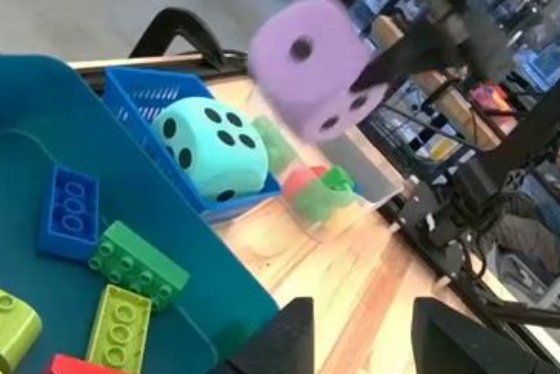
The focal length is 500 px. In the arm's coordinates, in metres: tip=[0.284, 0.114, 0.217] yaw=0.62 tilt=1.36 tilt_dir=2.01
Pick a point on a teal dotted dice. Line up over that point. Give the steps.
Teal dotted dice: pixel (211, 142)
Spot straight below the gripper: below the picture
Gap right in the picture ≈ -0.019 m
Gap up in the picture ≈ 0.288 m
Picture right, in the arm's axes = (cos(yaw), sin(yaw)) = (cos(0.62), sin(0.62)) = (0.814, 0.581)
Picture up, in the arm's axes = (-sin(yaw), cos(yaw)) = (-0.581, 0.814)
Move = gap right × picture right + gap up × picture up = -0.019 × (0.814, 0.581) + 0.288 × (-0.581, 0.814) = (-0.183, 0.223) m
Goal = tip + move = (0.284, 0.114) + (-0.183, 0.223) = (0.101, 0.337) m
Distance to move = √((-0.183)² + 0.223²) = 0.288 m
Lined up before moving (within 0.02 m)? 0.288 ≥ 0.02, so no
